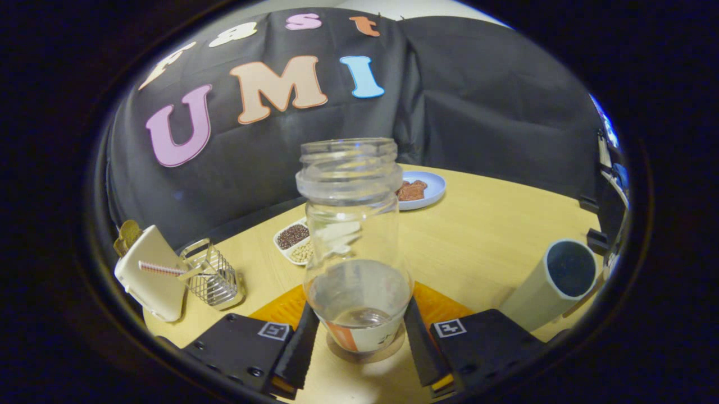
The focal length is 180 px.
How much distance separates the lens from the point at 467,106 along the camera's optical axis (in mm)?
708

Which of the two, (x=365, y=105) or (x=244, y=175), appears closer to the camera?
(x=244, y=175)

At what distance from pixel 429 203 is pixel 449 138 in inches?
27.71

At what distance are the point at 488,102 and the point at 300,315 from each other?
107.8cm

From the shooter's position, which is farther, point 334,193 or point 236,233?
point 236,233

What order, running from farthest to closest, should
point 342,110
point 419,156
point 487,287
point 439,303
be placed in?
point 419,156
point 342,110
point 487,287
point 439,303

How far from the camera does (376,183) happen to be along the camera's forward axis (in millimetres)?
76

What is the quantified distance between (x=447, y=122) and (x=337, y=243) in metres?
1.07

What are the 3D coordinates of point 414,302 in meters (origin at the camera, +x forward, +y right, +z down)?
(0.105, 0.034, 0.071)

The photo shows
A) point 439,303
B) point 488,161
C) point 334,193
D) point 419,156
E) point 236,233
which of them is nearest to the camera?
point 334,193

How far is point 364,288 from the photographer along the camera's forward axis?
0.09 metres

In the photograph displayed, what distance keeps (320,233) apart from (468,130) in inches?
40.37

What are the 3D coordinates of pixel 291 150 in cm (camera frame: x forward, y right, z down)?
(56.7, -24.6, -23.0)

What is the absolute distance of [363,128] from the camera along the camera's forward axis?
2.373ft

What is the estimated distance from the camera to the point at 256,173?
0.52 m

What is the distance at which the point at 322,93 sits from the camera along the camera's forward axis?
56.4cm

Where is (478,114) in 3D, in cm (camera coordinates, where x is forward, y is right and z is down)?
(68.3, 58.7, -55.4)

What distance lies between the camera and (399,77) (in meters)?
0.74

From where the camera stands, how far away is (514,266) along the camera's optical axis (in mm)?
223

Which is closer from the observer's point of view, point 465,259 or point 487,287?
point 487,287

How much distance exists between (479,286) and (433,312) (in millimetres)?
191

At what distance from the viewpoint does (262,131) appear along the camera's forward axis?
1.585 ft

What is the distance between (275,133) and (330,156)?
584mm
